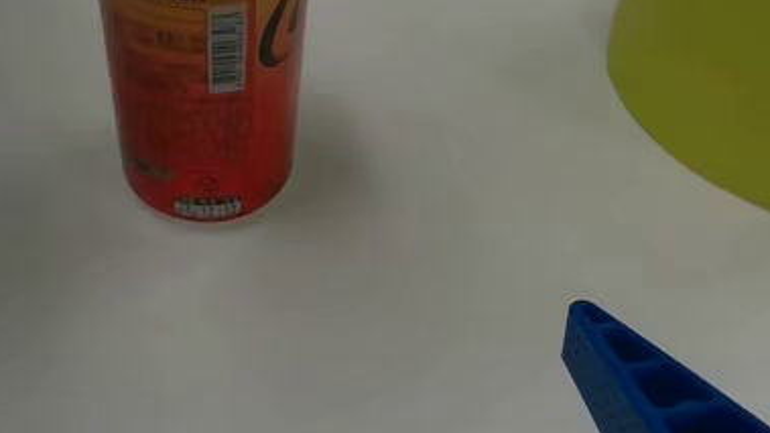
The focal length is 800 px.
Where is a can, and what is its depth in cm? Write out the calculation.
Location: (204, 35)
Edges: (104, 33), (303, 33)
Size in pixels = 303 - 104 = 199 px
Physical size ≈ 6.1 cm
Distance from the camera = focal length × physical size / size in pixels = 800 × 6.1 / 199 = 24.5 cm
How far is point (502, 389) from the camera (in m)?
0.254
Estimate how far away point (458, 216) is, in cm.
30.3
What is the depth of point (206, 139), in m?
0.257
